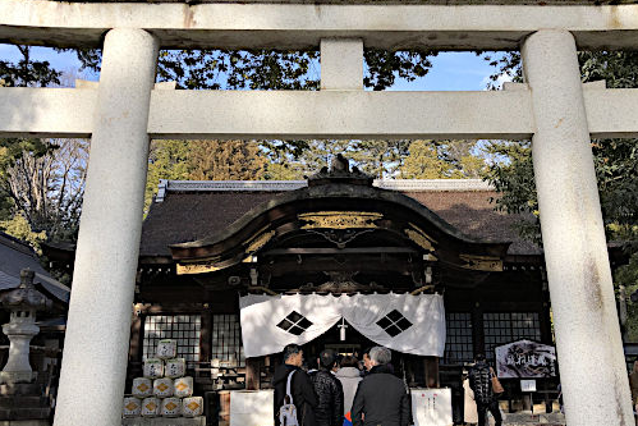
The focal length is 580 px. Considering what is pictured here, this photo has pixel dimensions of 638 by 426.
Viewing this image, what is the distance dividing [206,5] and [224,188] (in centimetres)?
1414

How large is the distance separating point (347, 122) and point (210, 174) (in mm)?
29153

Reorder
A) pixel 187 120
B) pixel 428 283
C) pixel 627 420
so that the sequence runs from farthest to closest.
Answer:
pixel 428 283, pixel 187 120, pixel 627 420

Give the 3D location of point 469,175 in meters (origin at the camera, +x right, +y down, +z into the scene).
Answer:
(7.61, -1.87, 28.85)

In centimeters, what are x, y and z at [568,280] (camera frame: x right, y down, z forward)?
(195, 53, 443)

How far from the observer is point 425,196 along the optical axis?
1846 centimetres

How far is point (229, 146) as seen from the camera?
34881 millimetres

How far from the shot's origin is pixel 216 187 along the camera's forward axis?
19058 mm

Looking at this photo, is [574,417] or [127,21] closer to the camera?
[574,417]

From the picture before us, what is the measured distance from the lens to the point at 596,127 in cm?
490

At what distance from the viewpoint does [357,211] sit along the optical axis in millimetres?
11884

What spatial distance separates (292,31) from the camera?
16.6ft

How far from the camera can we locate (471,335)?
46.4 ft

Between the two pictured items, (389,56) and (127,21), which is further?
(389,56)

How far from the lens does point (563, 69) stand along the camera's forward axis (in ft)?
16.1

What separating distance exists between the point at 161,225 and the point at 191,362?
436cm

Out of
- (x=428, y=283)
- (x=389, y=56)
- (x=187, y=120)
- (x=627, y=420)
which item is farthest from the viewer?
(x=428, y=283)

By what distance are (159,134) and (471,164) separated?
25.7m

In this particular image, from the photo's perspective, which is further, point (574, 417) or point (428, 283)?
point (428, 283)

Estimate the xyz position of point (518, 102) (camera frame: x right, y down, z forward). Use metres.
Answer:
(1.72, -0.94, 4.92)

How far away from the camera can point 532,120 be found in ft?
16.0

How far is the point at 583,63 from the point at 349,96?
23.5 ft

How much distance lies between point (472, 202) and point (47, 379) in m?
12.6
